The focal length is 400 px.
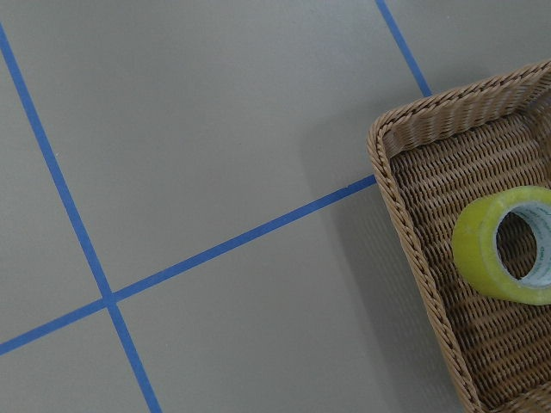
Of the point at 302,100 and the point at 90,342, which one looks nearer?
the point at 90,342

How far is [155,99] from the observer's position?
0.428m

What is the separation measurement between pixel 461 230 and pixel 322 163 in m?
0.155

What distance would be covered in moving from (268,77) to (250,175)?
113 millimetres

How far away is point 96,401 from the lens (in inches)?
15.28

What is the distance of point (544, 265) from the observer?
1.327 feet

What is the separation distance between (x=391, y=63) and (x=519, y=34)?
0.531ft

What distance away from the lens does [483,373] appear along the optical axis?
0.402 m

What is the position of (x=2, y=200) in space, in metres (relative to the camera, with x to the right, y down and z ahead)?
(-0.278, -0.007, 0.405)

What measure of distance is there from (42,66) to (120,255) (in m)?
0.220

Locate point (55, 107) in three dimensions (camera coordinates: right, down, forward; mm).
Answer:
(-232, -107, 420)

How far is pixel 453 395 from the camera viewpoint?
16.17 inches

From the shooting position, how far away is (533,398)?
15.46 inches

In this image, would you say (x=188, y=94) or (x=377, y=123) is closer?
(x=377, y=123)

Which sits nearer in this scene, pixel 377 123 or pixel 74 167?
pixel 377 123

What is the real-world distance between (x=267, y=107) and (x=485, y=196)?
0.807 feet

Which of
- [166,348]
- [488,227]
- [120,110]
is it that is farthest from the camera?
[120,110]

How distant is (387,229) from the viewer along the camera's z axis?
1.401 ft

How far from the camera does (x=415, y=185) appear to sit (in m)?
0.423

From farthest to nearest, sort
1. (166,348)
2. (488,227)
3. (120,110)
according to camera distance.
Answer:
(120,110)
(166,348)
(488,227)

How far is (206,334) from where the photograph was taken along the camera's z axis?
15.85 inches

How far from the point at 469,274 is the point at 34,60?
500 mm

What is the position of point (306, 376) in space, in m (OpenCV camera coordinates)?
(0.031, 0.170, 0.404)
